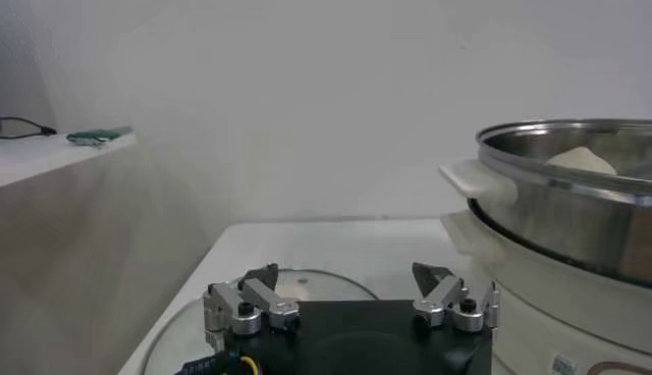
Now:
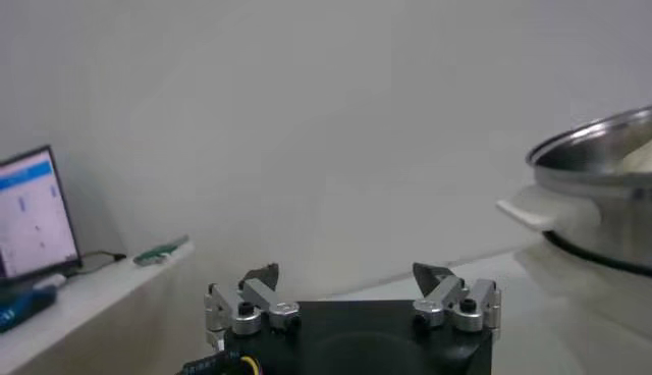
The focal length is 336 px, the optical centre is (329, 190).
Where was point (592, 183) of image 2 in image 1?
[521, 167]
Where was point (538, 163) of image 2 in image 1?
[485, 142]
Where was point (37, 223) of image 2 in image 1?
out of view
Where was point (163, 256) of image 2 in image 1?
[102, 140]
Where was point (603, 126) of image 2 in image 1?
[545, 127]
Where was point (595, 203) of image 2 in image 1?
[517, 185]
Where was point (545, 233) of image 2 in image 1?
[469, 200]
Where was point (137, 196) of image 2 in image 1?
[78, 70]
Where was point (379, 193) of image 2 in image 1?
[337, 135]
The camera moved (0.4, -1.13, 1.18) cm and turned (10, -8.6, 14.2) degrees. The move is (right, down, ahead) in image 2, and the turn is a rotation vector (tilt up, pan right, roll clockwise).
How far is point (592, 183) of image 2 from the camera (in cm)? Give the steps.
In image 1: (521, 167)
Lens distortion: small
Without the rotation = (521, 167) rotated by (-10, 8.6, -14.2) degrees = (586, 168)
Disparity in y = 168 − 183 = -15 px
Pixels from centre = 168 − 190 = -22 px
Depth = (focal length × move down − pixels from centre × move ahead) / disparity = (336 × (-1.13) − (-22) × 1.18) / (-15) = (-379.68 − (-25.96)) / (-15) = -353.72 / (-15) = 23.6 cm
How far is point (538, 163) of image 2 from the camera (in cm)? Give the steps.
In image 1: (485, 142)
Lens distortion: small
Without the rotation = (485, 142) rotated by (-10, 8.6, -14.2) degrees = (536, 153)
Disparity in y = 153 − 163 = -10 px
Pixels from centre = 153 − 190 = -37 px
Depth = (focal length × move down − pixels from centre × move ahead) / disparity = (336 × (-1.13) − (-37) × 1.18) / (-10) = (-379.68 − (-43.66)) / (-10) = -336.02 / (-10) = 33.6 cm
